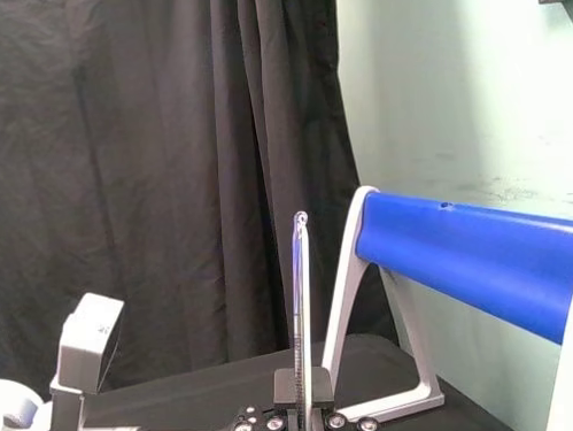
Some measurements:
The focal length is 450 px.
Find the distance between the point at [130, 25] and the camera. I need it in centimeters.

The distance between the lens and the point at [130, 25] is 110.6 cm.

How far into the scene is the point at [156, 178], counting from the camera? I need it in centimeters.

The point at [156, 178] sits 114.9 cm from the camera.

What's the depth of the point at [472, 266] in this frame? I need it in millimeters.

The depth of the point at [472, 266] is 321 mm.

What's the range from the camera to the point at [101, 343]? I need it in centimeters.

The distance between the lens and the point at [101, 343] is 23.6 cm.

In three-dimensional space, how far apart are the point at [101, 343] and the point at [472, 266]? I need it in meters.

Measured in 3D, the distance from the point at [101, 343] to the point at [472, 266] is 0.247 m.

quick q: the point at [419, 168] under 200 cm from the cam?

Yes.

